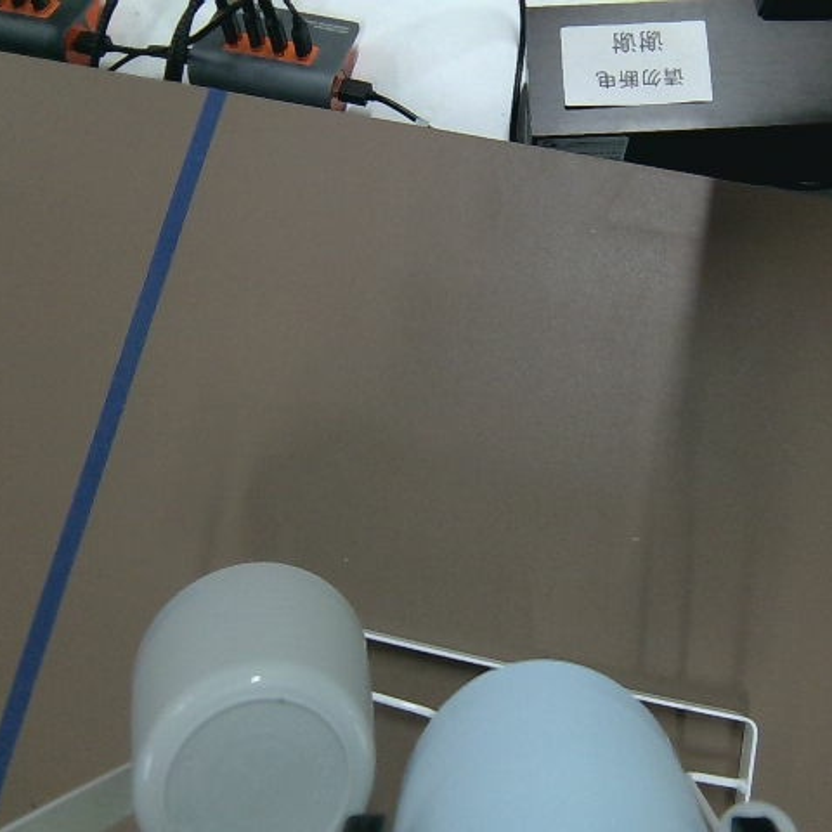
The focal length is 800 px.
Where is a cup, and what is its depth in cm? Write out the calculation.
Location: (253, 735)
Opposite edges: (134, 697), (370, 697)
Apparent size = 370 - 134 = 236 px
Actual size ≈ 6.0 cm
Depth = focal length × actual size / apparent size = 800 × 6.0 / 236 = 20.3 cm
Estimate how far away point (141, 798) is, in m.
0.186
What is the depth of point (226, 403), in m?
0.374
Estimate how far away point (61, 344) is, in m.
0.384
